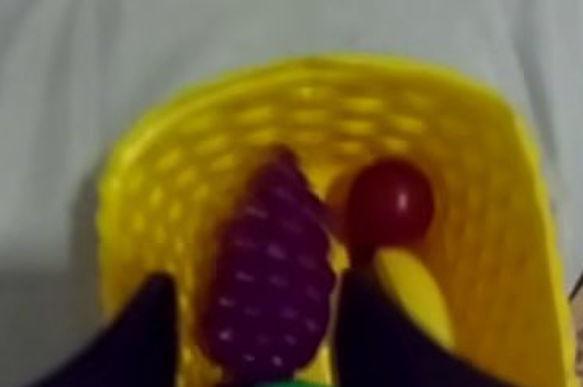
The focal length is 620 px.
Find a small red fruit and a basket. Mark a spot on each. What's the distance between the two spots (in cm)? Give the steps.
Small red fruit: at (391, 202), depth ≈ 31.0 cm
Basket: at (167, 154), depth ≈ 26.9 cm
Offset in the image plane ≈ 11.2 cm
Depth offset = 31.0 - 26.9 = 4.1 cm
Distance = sqrt(offset in the image plane^2 + depth offset^2) = sqrt(11.2^2 + 4.1^2) = 11.9 cm
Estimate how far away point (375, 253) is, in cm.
31.9
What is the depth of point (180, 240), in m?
0.293
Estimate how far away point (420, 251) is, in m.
0.319
